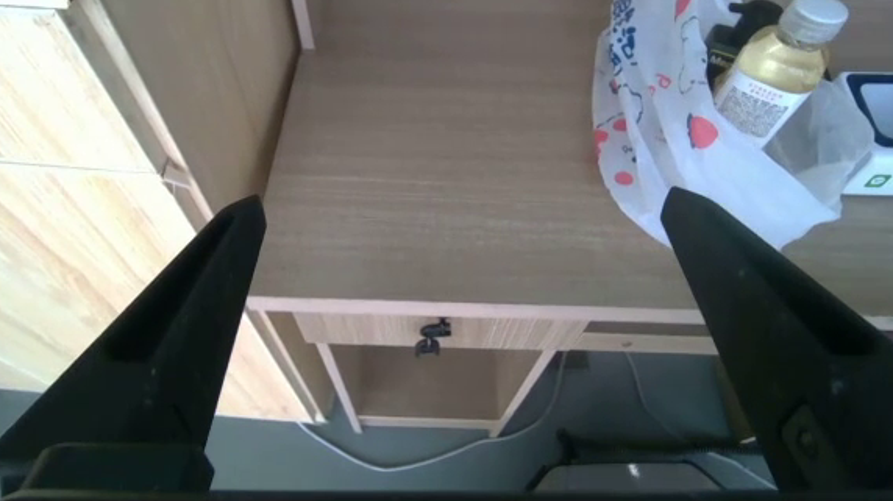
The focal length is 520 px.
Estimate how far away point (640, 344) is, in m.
0.55
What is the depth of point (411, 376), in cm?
101.5
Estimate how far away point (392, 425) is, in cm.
105.6
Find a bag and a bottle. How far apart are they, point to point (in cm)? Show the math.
Bag: pixel (668, 142), depth ~ 44.0 cm
Bottle: pixel (768, 81), depth ~ 41.4 cm
Difference in the image plane ~ 8.3 cm
Depth difference = 44.0 - 41.4 = 2.6 cm
Straight-line distance = sqrt(difference in the image plane**2 + depth difference**2) = sqrt(8.3**2 + 2.6**2) = 8.7 cm
